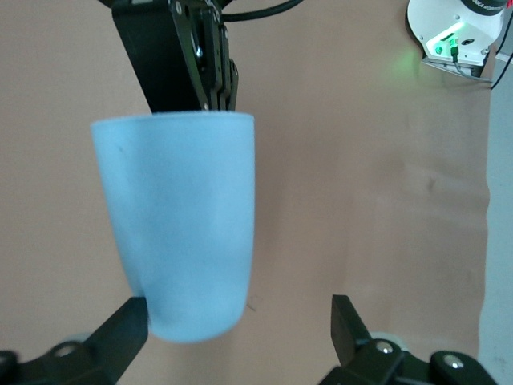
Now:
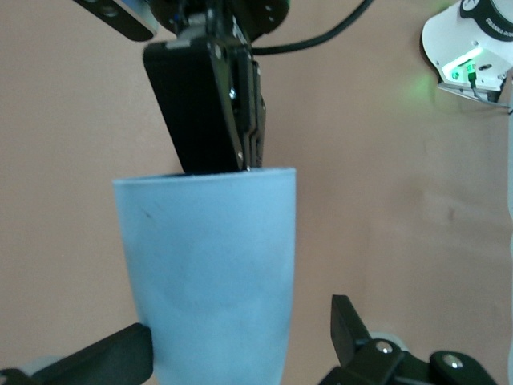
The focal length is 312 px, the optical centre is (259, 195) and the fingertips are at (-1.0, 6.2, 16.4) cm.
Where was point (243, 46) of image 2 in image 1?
[208, 8]
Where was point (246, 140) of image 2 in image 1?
[213, 96]
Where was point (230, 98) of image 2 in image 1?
[196, 55]
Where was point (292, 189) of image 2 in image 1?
[250, 133]
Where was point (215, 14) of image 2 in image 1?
out of view
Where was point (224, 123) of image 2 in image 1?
[187, 75]
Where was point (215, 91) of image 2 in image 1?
[177, 44]
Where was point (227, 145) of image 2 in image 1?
[192, 97]
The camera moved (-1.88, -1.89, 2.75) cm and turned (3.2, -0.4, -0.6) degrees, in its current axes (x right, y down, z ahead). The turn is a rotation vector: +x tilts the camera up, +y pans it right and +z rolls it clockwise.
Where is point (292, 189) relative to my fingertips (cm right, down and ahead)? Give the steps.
Same point in image 1: (250, 133)
Lens distortion: small
Corrected for the turn = (250, 133) rotated by (-3.2, 0.4, 0.6) degrees = (253, 151)
Parallax in x = 253 − 292 = -39 px
Pixels from centre = 253 − 259 = -6 px
Depth = (focal length × move right − pixels from centre × move ahead) ÷ parallax = (312 × (-1.88) − (-6) × 2.75) ÷ (-39) = (-586.56 − (-16.5)) ÷ (-39) = -570.06 ÷ (-39) = 14.6 cm
Right of the camera = (x − centre x) × depth ÷ focal length = (292 − 259) × 14.6 ÷ 312 = 1.5 cm
Down from the camera = (y − centre y) × depth ÷ focal length = (189 − 195) × 14.6 ÷ 312 = -0.3 cm
From the fingertips = (right, down, depth) − fingertips = (1.5, -0.3, 14.6) − (-1.0, 6.2, 16.4) = (2.5, -6.5, -1.8) cm
Would the fingertips close on that exact spot? no
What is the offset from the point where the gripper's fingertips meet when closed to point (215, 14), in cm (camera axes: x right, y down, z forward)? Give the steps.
Same point in image 1: out of view, so can't triangulate
Depth ≈ 16.1 cm
Right of the camera ≈ -2.3 cm
Down from the camera ≈ -9.5 cm
From the fingertips = (right, down, depth) − fingertips = (-2.3, -9.5, 16.1) − (-1.0, 6.2, 16.4) = (-1.3, -15.7, -0.3) cm
Would the fingertips close on that exact spot? no
